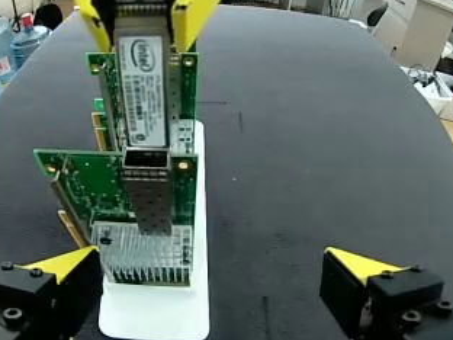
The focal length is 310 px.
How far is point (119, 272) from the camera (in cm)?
16.4
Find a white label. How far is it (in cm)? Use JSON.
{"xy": [140, 53], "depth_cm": 8.4}
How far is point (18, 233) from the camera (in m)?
0.228
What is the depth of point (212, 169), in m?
0.302
